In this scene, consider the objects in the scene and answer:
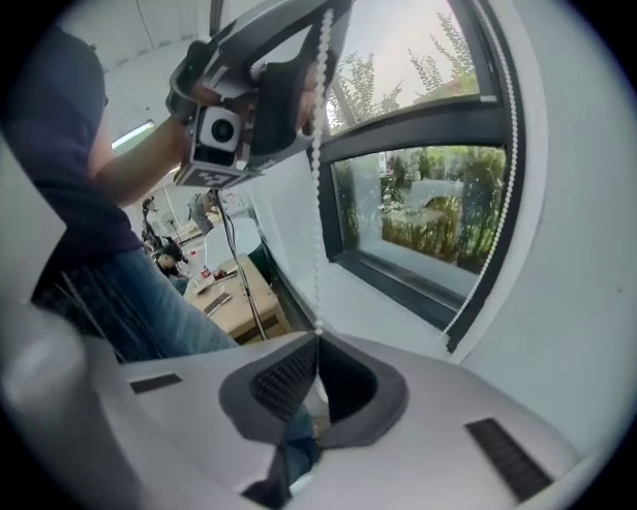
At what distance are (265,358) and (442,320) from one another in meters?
0.646

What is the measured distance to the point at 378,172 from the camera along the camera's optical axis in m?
0.708

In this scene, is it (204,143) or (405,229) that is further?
(405,229)

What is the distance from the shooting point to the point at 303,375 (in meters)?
0.084

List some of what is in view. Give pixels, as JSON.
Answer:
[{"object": "bead chain", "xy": [315, 216]}]

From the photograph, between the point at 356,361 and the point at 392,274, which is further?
the point at 392,274

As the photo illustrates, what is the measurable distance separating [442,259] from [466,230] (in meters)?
0.175

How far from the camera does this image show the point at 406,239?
73.3 cm

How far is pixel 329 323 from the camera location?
2.043ft

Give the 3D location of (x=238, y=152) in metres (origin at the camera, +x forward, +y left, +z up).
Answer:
(0.107, 0.066, 0.084)

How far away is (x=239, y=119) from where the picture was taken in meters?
0.088

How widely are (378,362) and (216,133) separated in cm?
17.2

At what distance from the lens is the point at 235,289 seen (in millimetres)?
744

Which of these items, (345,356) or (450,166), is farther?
(450,166)

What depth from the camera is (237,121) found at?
0.290 feet

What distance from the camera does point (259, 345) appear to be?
82 millimetres

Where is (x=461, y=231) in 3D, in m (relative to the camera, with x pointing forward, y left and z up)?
(0.484, -0.569, 0.096)

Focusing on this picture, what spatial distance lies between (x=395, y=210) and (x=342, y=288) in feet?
1.589
